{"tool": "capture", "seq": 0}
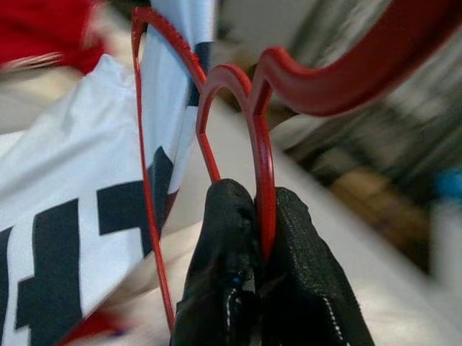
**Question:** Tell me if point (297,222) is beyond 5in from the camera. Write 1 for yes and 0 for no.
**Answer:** 0

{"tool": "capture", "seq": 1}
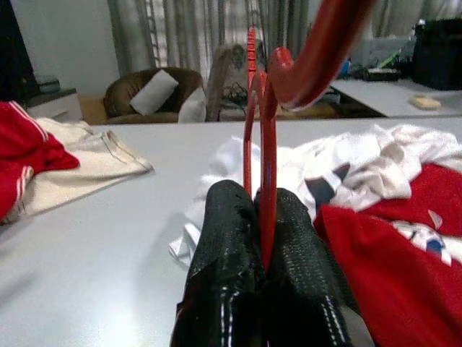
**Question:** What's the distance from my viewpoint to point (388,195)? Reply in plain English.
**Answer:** Around 13.0in.

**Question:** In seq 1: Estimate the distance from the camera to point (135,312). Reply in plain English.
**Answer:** Depth: 10.3in.

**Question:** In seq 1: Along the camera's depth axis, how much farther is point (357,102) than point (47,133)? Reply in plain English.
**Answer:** Around 16.9in deeper.

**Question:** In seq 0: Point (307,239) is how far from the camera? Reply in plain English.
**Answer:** About 2.6in.

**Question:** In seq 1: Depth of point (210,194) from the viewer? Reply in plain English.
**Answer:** Around 3.4in.

